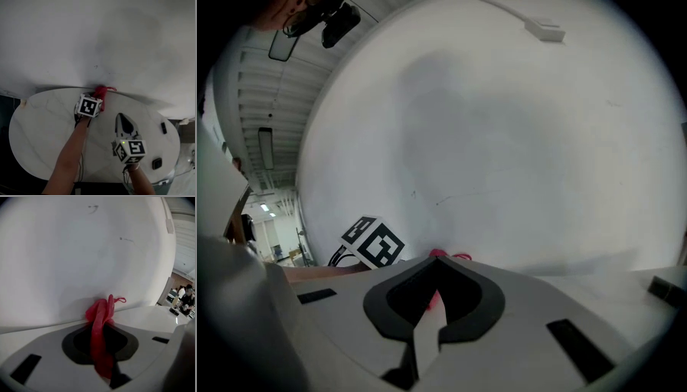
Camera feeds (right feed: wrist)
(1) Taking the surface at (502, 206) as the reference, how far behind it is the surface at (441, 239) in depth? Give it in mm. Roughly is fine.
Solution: 62
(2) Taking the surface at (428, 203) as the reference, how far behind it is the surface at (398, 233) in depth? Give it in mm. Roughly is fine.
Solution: 53
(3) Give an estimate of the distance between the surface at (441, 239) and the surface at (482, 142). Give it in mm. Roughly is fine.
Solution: 231
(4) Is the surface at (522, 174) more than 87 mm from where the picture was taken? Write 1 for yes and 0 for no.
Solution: 1
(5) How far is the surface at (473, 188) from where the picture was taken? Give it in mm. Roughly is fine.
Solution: 222
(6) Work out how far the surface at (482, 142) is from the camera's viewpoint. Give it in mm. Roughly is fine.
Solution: 202
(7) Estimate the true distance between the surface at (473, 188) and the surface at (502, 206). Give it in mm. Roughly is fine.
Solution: 66
